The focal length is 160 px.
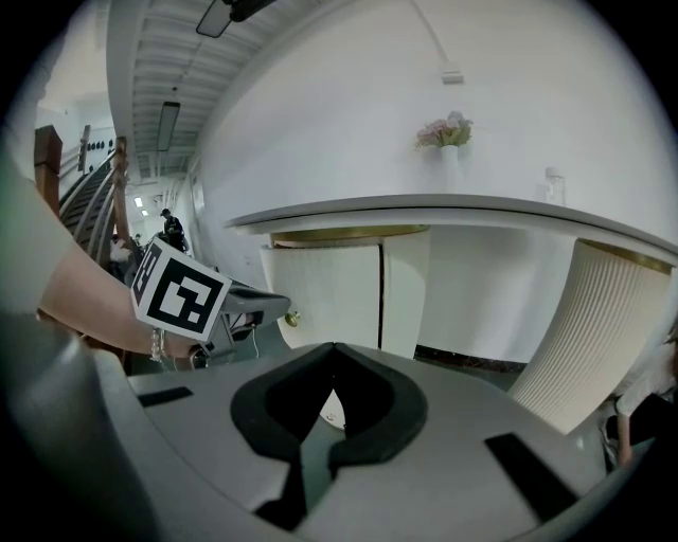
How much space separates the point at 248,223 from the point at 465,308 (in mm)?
823

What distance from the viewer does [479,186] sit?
43.8 cm

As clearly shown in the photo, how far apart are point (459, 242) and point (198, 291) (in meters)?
0.75

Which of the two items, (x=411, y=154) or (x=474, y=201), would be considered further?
(x=411, y=154)

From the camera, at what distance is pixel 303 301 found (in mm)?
248

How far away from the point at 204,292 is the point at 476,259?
781 mm

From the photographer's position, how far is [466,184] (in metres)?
0.46

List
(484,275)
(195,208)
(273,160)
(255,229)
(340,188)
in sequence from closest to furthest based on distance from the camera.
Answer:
(255,229)
(484,275)
(340,188)
(273,160)
(195,208)

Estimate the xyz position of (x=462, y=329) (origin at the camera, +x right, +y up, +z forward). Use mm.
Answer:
(584, -299, 614)

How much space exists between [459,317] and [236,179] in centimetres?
198.0

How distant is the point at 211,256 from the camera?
7.896 ft

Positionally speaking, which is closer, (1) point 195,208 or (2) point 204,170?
(2) point 204,170

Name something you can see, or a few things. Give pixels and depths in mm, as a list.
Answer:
- small brass knob (290, 317): 266 mm
- flower vase (445, 132): 351 mm

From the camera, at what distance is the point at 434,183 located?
1.718 ft

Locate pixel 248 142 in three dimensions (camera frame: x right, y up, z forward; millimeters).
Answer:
(-763, 1054, 1044)

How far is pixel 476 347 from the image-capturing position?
58.9cm

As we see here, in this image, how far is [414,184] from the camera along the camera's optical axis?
566 millimetres

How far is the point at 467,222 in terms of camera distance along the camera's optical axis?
0.12 m
